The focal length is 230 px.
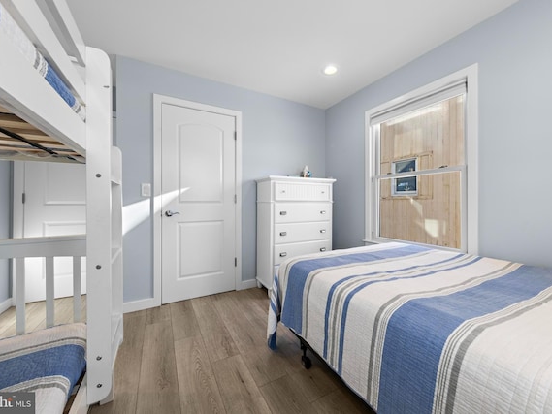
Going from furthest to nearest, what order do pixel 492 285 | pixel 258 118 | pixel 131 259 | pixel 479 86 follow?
pixel 258 118 > pixel 131 259 > pixel 479 86 > pixel 492 285

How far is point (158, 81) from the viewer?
225 centimetres

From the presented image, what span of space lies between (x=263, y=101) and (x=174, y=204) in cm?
156

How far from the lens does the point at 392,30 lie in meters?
1.77

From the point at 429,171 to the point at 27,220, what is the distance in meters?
3.76

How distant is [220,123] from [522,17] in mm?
2438

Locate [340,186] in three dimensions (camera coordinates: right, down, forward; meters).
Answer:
(0.83, -0.26, 3.00)

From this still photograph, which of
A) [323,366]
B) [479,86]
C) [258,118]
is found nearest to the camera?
[323,366]

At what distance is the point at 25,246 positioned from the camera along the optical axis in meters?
1.08

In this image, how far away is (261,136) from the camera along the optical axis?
276 centimetres

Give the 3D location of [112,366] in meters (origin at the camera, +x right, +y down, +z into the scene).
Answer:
(-0.70, 0.69, 1.01)

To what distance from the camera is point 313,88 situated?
105 inches

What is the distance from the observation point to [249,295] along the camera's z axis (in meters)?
2.47

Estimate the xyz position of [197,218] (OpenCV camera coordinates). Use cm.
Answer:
(-81, 12, 243)

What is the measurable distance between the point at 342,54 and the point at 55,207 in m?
3.10

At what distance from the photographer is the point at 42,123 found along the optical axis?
0.59 m

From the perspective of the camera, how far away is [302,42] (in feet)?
6.25

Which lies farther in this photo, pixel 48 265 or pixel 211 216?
pixel 211 216

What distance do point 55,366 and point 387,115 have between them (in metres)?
2.87

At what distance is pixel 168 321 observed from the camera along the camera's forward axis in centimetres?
194

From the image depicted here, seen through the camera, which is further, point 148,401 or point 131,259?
point 131,259

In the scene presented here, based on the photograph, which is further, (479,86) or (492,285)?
(479,86)

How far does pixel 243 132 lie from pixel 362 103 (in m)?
1.39
